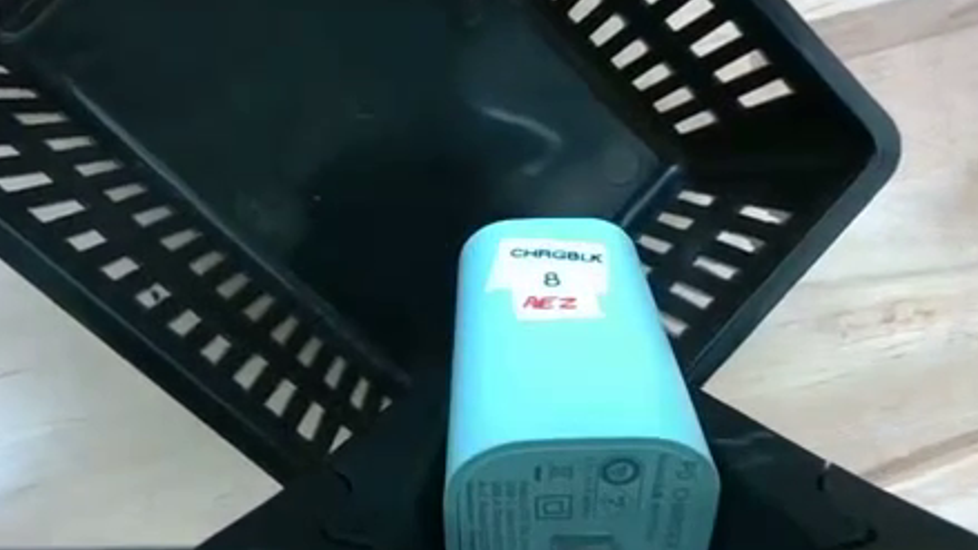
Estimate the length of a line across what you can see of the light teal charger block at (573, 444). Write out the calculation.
Actual span ~ 2.7 cm
Edges: (448, 444), (707, 444)
Apparent span = 707 - 448 = 259 px
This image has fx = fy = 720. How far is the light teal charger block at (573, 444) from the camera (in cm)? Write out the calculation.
Distance from the camera = focal length * actual span / apparent span = 720 * 2.7 / 259 = 7.5 cm
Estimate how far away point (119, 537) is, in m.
0.174
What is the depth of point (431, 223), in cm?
17.2
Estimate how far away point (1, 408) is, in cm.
16.8
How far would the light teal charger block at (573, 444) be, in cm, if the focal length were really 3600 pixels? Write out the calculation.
Distance from the camera = focal length * actual span / apparent span = 3600 * 2.7 / 259 = 37.5 cm
